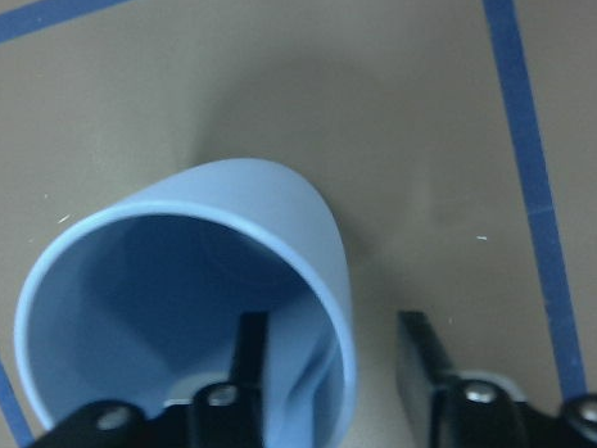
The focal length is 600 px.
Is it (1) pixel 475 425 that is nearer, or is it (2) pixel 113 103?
(1) pixel 475 425

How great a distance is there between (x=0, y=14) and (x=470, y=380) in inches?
8.17

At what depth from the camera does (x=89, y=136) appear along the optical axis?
0.756 feet

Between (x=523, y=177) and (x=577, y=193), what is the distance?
0.020 m

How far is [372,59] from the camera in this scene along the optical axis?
0.685 ft

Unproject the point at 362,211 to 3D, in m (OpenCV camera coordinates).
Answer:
(0.024, -0.005, 0.226)

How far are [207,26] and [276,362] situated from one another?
0.391 ft

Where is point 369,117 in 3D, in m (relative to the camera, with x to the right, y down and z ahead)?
(0.025, -0.038, 0.215)

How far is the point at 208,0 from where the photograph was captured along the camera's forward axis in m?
0.209

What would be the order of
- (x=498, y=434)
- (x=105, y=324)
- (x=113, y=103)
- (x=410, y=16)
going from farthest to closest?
(x=113, y=103) → (x=410, y=16) → (x=105, y=324) → (x=498, y=434)

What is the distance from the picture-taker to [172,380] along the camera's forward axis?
18.2 centimetres

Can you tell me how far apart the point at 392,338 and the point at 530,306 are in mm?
54

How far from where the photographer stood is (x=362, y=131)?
217 mm

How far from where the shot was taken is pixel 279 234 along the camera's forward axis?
0.418 feet

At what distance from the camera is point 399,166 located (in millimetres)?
219

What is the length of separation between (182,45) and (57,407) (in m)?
0.131

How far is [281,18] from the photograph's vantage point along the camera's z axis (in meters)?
0.208

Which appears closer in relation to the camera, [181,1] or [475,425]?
[475,425]

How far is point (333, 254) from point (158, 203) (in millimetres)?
52

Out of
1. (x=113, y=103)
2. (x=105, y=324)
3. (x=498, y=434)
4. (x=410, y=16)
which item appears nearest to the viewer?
(x=498, y=434)

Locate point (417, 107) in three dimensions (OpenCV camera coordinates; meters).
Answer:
(0.042, -0.041, 0.212)

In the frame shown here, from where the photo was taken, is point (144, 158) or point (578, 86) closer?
point (578, 86)

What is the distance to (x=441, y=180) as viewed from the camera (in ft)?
0.719
